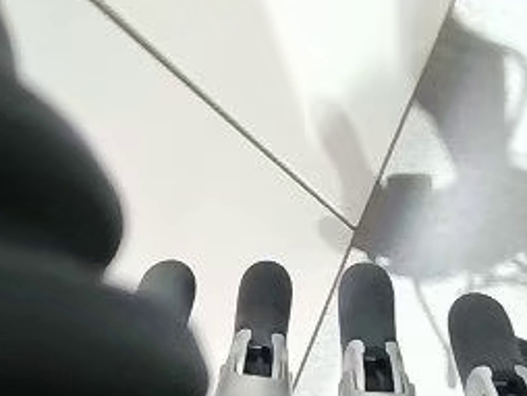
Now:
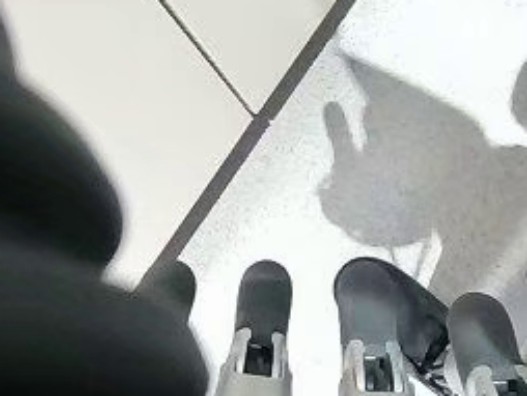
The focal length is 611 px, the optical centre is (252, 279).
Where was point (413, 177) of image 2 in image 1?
[518, 247]
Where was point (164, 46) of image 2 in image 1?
[284, 199]
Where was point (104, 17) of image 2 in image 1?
[242, 195]
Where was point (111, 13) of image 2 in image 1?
[246, 190]
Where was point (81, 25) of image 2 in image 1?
[226, 209]
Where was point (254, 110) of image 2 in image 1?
[352, 222]
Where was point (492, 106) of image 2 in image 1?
out of view
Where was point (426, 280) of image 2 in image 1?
out of view
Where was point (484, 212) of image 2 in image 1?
out of view
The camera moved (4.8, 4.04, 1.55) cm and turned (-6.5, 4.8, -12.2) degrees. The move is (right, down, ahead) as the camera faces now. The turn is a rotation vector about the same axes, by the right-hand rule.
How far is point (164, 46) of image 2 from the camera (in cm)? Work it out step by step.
Same point in image 1: (284, 199)
Lens distortion: small
Without the rotation = (284, 199) rotated by (6.5, -4.8, 12.2) degrees = (257, 131)
Disparity in x = 257 - 164 = 93 px
Pixels from centre = 257 - 252 = 5 px
Depth = (focal length * move right - pixels from centre * move ahead) / disparity = (611 * 4.8 - 5 * 1.55) / 93 = (2932.8 - 7.75) / 93 = 2925.05 / 93 = 31.5 cm
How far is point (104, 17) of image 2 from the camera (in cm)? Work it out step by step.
Same point in image 1: (242, 195)
Lens distortion: small
Without the rotation = (242, 195) rotated by (6.5, -4.8, 12.2) degrees = (216, 117)
Disparity in x = 216 - 104 = 112 px
Pixels from centre = 216 - 252 = -36 px
Depth = (focal length * move right - pixels from centre * move ahead) / disparity = (611 * 4.8 - (-36) * 1.55) / 112 = (2932.8 - (-55.8)) / 112 = 2988.6 / 112 = 26.7 cm
